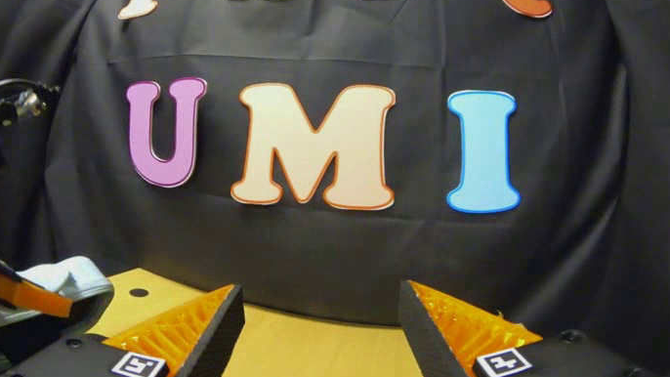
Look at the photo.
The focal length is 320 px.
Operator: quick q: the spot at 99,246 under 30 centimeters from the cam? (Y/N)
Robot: N
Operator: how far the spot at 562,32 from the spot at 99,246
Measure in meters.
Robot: Roughly 1.634 meters.
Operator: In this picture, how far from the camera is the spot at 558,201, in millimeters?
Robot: Approximately 639 millimeters.
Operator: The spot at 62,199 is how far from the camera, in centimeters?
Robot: Roughly 79.6 centimeters from the viewpoint.
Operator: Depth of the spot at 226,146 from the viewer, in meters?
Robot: That's 0.742 meters.
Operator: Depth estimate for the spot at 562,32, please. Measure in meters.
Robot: 0.592 meters, roughly.
